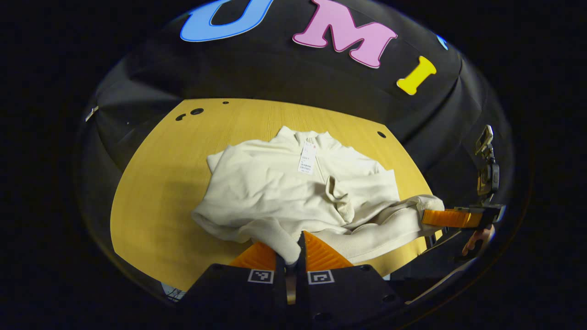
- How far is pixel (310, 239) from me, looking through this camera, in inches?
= 4.4
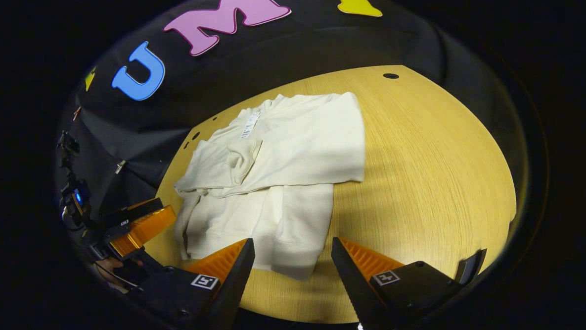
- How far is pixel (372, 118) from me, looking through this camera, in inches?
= 11.3
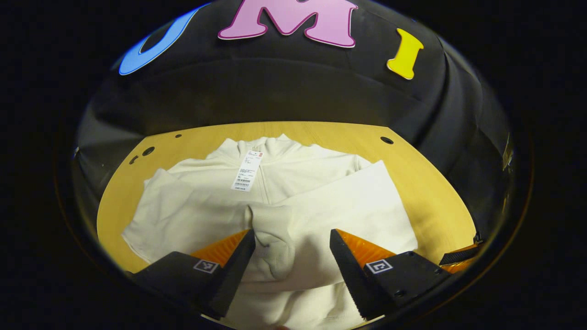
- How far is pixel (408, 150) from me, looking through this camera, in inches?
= 15.7
